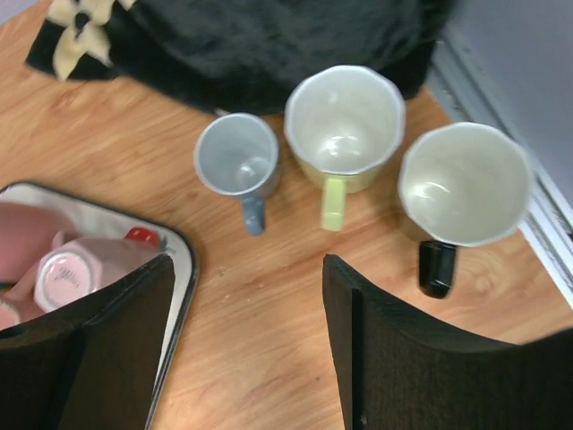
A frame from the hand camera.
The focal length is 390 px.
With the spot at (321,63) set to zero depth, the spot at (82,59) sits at thirteen centimetres.
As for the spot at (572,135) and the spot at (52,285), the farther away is the spot at (572,135).
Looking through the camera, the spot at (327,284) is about fourteen centimetres away.
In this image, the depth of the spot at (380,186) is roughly thirty-eight centimetres.
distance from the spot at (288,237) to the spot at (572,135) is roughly twenty-six centimetres
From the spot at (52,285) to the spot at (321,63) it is twenty-eight centimetres.
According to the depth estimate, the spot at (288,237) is thirty-eight centimetres from the camera.
